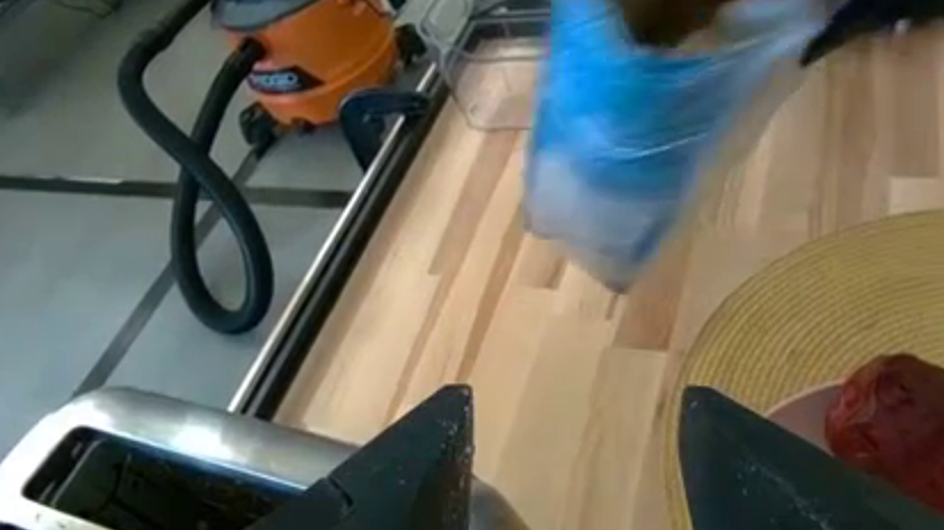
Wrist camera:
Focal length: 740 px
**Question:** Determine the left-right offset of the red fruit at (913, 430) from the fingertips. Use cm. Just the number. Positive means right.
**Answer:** 17.7

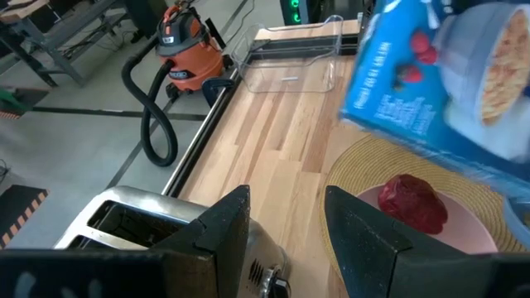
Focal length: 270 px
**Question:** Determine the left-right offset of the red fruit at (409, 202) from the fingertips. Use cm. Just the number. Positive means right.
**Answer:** 17.7

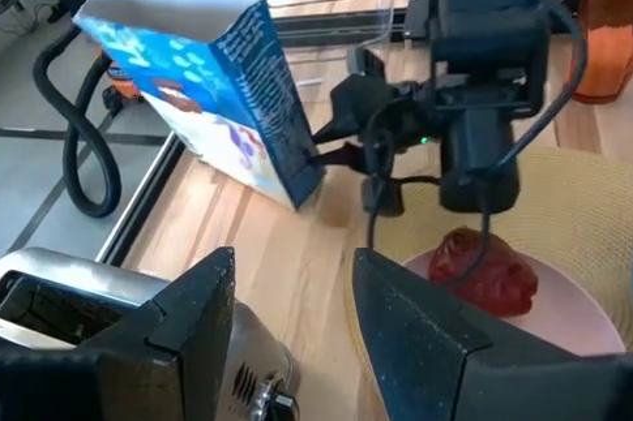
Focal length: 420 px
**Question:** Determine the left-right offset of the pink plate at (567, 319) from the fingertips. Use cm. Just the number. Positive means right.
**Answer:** 25.6

